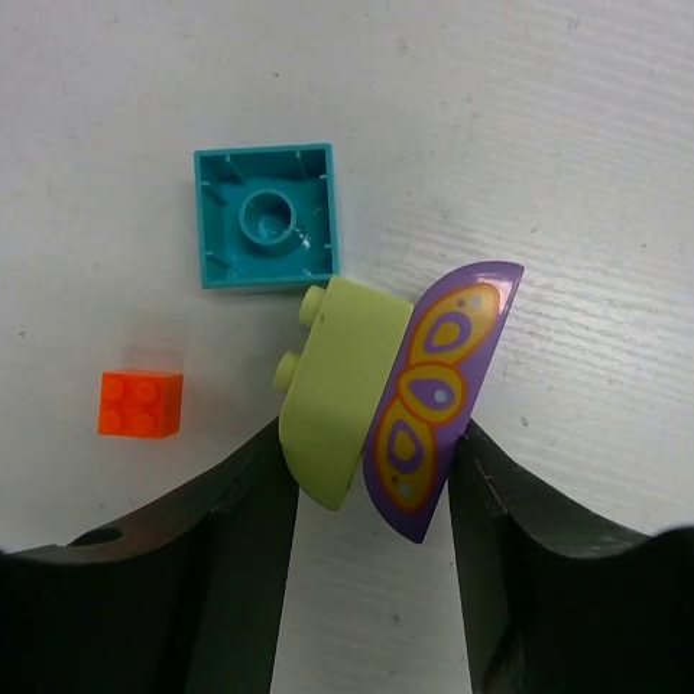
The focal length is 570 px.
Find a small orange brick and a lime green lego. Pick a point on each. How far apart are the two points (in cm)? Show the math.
Small orange brick: pixel (140, 402), depth ≈ 13.9 cm
Lime green lego: pixel (341, 389), depth ≈ 12.1 cm
Gap across the image ≈ 5.1 cm
Depth gap = 13.9 - 12.1 = 1.8 cm
Total distance = √(gap across the image² + depth gap²) = √(5.1² + 1.8²) = 5.4 cm
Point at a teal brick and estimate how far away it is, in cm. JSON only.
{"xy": [265, 217], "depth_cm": 14.2}
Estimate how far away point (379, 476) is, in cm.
12.1
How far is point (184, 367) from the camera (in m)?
0.152
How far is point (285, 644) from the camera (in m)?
0.153
